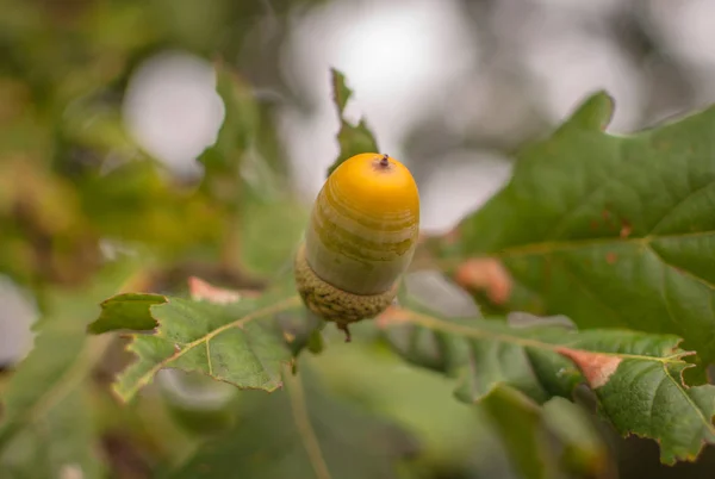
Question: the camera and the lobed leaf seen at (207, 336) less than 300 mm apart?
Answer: yes

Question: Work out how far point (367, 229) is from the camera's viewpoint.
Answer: 158 mm

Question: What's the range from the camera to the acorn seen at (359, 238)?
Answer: 159 mm

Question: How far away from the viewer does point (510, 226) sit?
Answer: 226 mm

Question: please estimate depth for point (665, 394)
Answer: 160 mm

